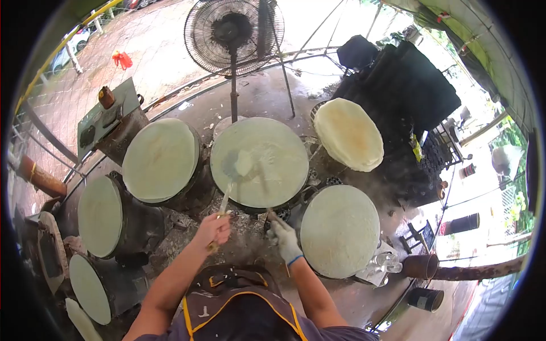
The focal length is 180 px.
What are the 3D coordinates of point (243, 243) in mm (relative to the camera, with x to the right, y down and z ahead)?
(-249, 557, 1298)

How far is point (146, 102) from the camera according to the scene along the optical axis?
1.686 m

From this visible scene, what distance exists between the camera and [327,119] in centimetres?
75.2

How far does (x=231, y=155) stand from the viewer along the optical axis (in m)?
0.578

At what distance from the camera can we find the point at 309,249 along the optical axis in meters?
0.599

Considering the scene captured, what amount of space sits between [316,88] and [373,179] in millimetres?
1401

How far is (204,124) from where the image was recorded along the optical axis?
161.8 centimetres

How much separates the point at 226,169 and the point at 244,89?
165.4 centimetres

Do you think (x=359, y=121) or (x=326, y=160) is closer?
(x=359, y=121)

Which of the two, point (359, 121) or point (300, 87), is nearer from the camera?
point (359, 121)

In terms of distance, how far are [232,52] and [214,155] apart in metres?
0.595

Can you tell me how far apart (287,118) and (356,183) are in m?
1.020

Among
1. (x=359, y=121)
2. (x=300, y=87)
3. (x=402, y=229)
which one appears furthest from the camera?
(x=300, y=87)

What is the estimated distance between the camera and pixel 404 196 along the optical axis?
1.553 metres

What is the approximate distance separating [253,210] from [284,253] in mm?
223

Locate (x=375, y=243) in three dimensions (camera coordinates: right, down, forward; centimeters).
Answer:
(46.8, 32.6, 66.3)

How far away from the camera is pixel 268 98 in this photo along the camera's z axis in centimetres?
192.8

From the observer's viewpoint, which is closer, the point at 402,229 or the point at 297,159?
the point at 297,159

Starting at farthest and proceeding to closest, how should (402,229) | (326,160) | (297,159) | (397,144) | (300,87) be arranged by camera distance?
1. (300,87)
2. (402,229)
3. (397,144)
4. (326,160)
5. (297,159)

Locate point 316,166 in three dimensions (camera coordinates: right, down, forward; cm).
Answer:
(25.0, -4.0, 103.0)

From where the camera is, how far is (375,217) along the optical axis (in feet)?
2.271

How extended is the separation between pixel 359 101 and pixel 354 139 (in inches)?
36.00

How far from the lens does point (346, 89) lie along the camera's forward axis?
4.745 ft
